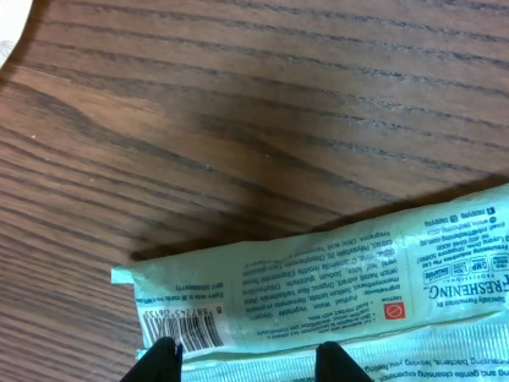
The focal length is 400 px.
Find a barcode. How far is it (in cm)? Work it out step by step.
Position in the image: (193, 332)
Edges: (182, 316), (186, 351)
Size in the image = sqrt((186 - 182)^2 + (351 - 316)^2) = 35 px
Physical size ≈ 1.1 cm
Distance from the camera = focal length * physical size / size in the image = 400 * 1.1 / 35 = 12.6 cm
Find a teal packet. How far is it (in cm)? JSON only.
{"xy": [456, 260], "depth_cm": 10.6}
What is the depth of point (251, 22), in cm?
11.6
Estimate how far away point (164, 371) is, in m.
0.079
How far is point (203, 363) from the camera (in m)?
0.118
